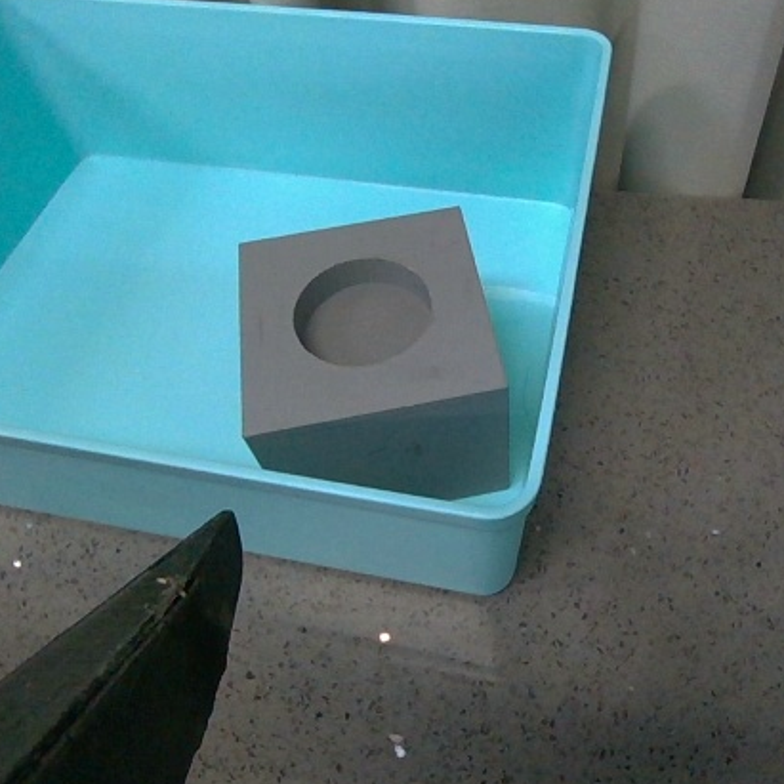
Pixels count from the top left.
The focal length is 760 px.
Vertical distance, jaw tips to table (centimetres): 19.7
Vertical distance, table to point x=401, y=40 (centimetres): 9.2
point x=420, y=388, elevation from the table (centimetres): 8.2
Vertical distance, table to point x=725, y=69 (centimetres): 7.6
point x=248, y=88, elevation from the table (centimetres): 5.9
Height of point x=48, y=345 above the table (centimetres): 0.0
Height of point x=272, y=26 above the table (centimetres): 9.4
